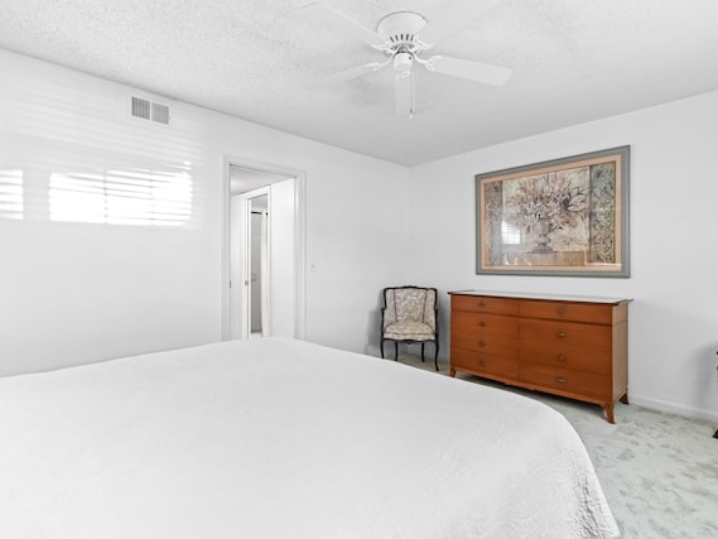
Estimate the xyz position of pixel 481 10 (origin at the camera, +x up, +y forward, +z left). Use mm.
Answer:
(1025, 1502, -487)

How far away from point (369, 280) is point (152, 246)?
2.33 m

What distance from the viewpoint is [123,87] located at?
2812 millimetres

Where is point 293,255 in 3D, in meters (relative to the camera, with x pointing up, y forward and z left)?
(0.14, 4.02, 0.67)

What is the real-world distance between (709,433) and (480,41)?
9.88ft

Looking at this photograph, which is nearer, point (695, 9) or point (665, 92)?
point (695, 9)

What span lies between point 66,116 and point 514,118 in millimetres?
3346

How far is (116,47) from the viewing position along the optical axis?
2316mm

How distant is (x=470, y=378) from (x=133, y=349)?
3023mm

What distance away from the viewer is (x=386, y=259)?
474 centimetres

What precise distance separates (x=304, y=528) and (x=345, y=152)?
13.2 feet

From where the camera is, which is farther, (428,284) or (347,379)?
(428,284)

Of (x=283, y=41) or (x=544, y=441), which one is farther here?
(x=283, y=41)

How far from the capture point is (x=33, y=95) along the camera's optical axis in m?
2.49

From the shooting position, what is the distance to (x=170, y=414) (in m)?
1.30

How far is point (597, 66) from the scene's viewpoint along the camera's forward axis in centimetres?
239

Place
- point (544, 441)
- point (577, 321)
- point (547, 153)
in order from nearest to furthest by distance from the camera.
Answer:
point (544, 441)
point (577, 321)
point (547, 153)

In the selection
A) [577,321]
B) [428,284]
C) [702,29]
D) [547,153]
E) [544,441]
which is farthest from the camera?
[428,284]

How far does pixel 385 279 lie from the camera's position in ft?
15.5

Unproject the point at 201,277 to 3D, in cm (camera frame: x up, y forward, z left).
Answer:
(-6, 322, 129)

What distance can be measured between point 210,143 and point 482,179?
273cm

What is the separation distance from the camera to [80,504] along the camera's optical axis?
0.83 metres

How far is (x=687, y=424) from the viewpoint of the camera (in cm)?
270
